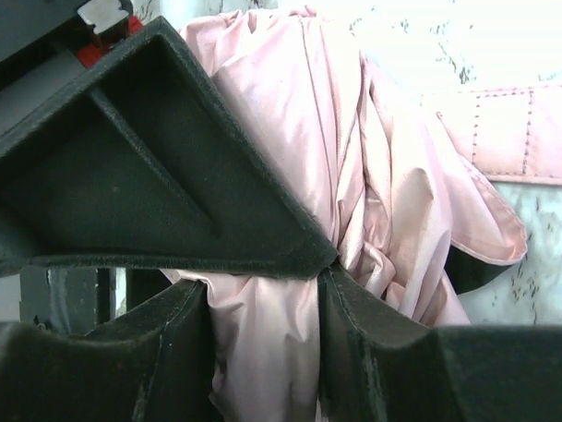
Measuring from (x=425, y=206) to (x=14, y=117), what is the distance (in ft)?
0.37

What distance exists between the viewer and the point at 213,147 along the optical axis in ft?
0.33

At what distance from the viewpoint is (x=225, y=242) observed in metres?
0.10

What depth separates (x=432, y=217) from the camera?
0.10m

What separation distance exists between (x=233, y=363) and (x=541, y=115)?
117 millimetres

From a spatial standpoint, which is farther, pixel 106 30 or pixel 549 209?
pixel 549 209

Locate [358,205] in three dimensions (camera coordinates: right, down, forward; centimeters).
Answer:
(2.4, -0.2, 11.4)

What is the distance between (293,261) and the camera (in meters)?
0.11

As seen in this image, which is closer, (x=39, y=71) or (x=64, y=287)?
(x=39, y=71)

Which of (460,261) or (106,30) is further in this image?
(460,261)

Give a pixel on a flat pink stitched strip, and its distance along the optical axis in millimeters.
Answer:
(515, 132), 111 millimeters

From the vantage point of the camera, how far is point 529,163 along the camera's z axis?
0.11 meters

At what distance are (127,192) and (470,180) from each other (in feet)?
0.32

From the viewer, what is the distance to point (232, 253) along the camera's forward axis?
107 millimetres

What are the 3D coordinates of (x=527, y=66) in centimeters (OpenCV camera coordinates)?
(7.5, -4.4, 10.8)

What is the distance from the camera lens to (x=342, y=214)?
0.373 ft

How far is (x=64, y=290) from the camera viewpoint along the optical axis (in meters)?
0.29

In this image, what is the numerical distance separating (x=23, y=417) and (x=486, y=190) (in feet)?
0.40
